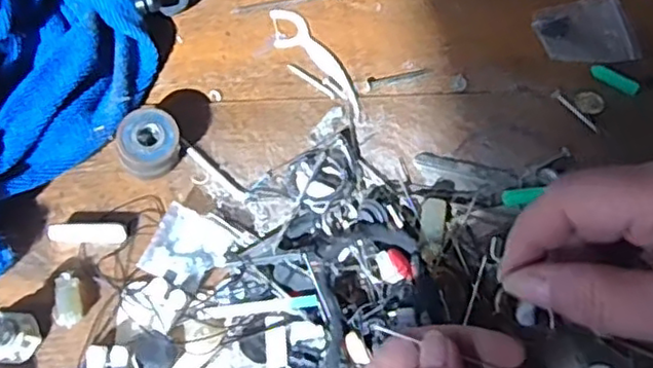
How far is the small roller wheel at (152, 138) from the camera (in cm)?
32.8
